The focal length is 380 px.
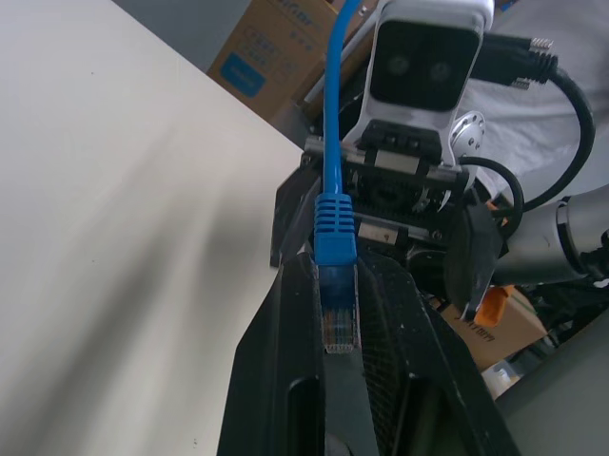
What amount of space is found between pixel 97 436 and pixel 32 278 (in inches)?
3.62

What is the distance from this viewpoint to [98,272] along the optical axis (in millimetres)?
233

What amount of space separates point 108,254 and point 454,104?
0.734 feet

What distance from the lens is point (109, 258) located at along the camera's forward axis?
245 millimetres

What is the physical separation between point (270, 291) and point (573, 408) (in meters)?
0.27

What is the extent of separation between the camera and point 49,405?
0.17 meters

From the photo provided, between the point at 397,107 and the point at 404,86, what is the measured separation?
0.41 inches

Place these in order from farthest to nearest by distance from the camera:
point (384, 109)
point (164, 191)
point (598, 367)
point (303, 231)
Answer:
point (164, 191) → point (598, 367) → point (384, 109) → point (303, 231)

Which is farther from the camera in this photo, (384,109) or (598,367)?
(598,367)

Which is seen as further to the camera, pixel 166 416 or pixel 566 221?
pixel 566 221

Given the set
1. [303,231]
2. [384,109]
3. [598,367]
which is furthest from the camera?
[598,367]

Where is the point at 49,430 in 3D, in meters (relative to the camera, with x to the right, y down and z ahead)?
(-0.114, 0.091, 0.166)

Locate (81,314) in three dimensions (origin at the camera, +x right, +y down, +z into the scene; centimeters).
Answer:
(-12.6, 4.8, 20.9)

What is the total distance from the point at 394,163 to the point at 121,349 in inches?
7.09

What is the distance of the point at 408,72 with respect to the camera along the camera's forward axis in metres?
0.15

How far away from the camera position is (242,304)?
0.980 feet

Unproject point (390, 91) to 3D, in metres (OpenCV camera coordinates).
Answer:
(0.037, -0.060, 0.163)

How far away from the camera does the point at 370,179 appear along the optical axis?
0.17m

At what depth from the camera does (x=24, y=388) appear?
0.558 ft

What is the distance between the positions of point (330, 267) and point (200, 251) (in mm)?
234

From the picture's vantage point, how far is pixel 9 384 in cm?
16.7

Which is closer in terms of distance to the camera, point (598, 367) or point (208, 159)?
point (598, 367)

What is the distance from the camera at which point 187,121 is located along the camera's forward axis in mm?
429
